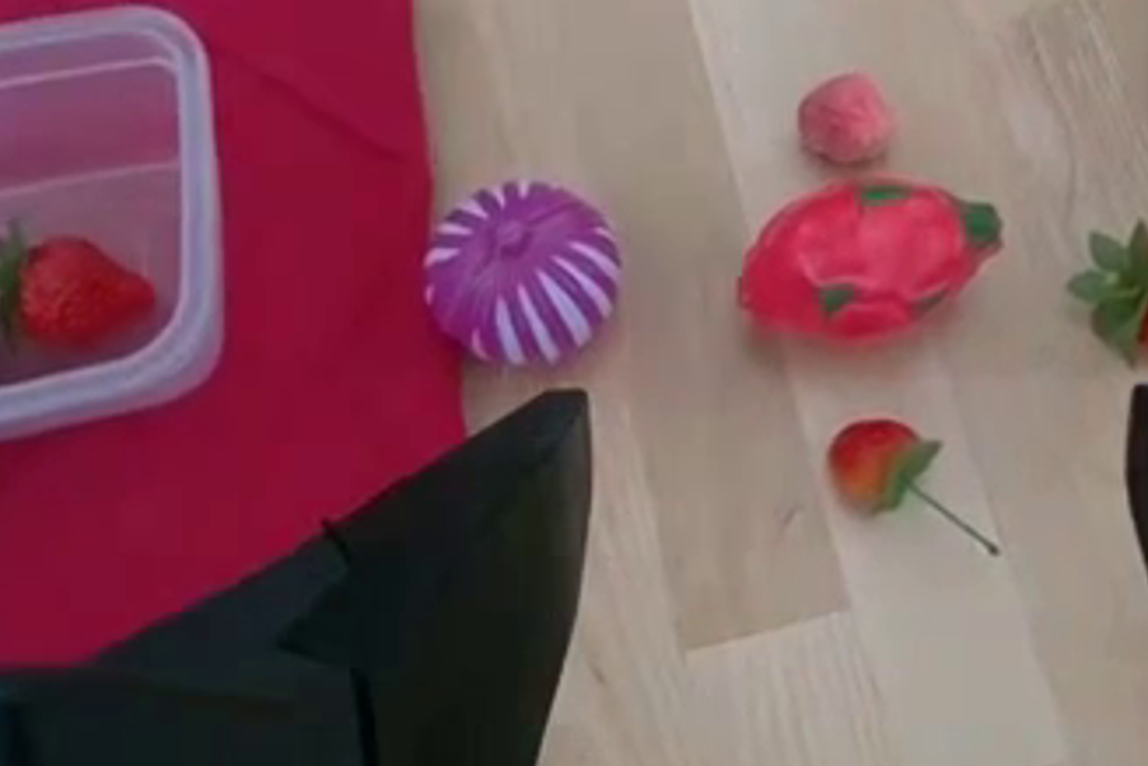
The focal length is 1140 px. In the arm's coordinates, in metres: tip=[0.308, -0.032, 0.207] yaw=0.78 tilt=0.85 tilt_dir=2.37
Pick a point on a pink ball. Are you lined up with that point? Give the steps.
Pink ball: at (845, 120)
Spot straight below the gripper: (797, 697)
Offset right in the image ≈ 0.017 m
Offset up in the image ≈ 0.168 m
Image right, in the arm's axes = (cos(yaw), sin(yaw)) = (cos(0.78), sin(0.78)) = (0.711, 0.703)
Image up, in the arm's axes = (-sin(yaw), cos(yaw)) = (-0.703, 0.711)
Move = offset right · image right + offset up · image up = 0.017 · (0.711, 0.703) + 0.168 · (-0.703, 0.711) = (-0.106, 0.131) m
New position = tip + move = (0.308, -0.032) + (-0.106, 0.131) = (0.202, 0.099) m
Length of the move = √((-0.106)² + 0.131²) = 0.169 m
Lined up (within 0.02 m)? 0.169 ≥ 0.02, so no
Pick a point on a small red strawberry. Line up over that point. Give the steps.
Small red strawberry: at (64, 288)
Spot straight below the gripper: (797, 697)
Offset right in the image ≈ -0.208 m
Offset up in the image ≈ 0.103 m
Image right, in the arm's axes = (cos(yaw), sin(yaw)) = (cos(0.78), sin(0.78)) = (0.711, 0.703)
Image up, in the arm's axes = (-sin(yaw), cos(yaw)) = (-0.703, 0.711)
Move = offset right · image right + offset up · image up = -0.208 · (0.711, 0.703) + 0.103 · (-0.703, 0.711) = (-0.220, -0.073) m
New position = tip + move = (0.308, -0.032) + (-0.220, -0.073) = (0.088, -0.105) m
Length of the move = √((-0.220)² + (-0.073)²) = 0.232 m
Lined up to begin with (within 0.02 m)? 0.232 ≥ 0.02, so no
